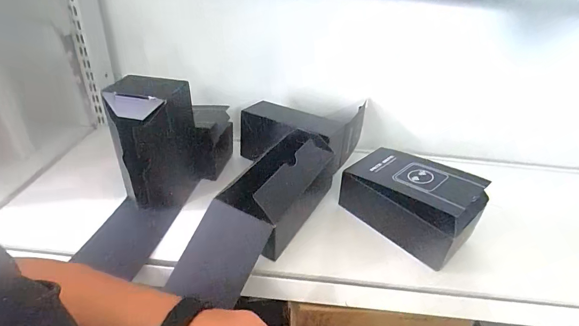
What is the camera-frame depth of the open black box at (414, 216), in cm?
51.5
